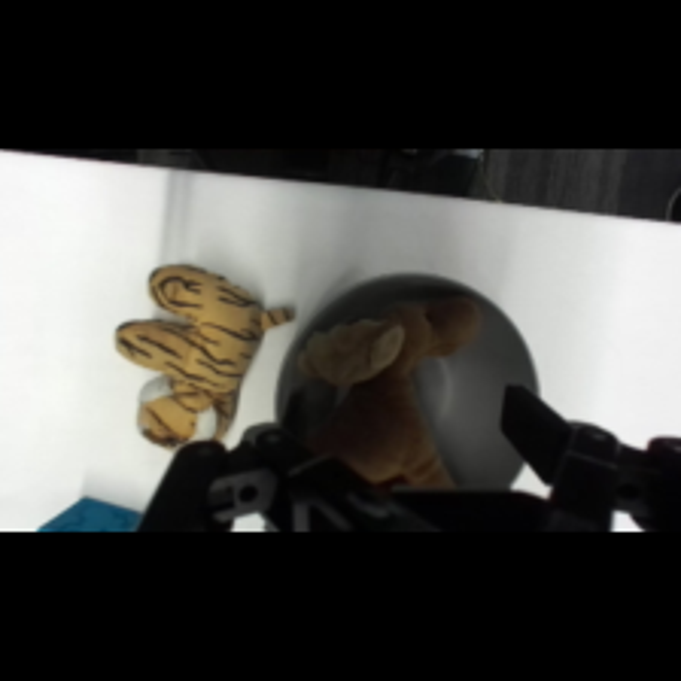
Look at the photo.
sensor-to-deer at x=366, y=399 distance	23.0 centimeters
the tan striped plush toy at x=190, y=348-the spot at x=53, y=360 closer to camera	the tan striped plush toy at x=190, y=348
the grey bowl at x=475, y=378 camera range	29.4 centimeters
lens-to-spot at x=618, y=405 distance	31.5 centimeters
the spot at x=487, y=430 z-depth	28.4 centimeters
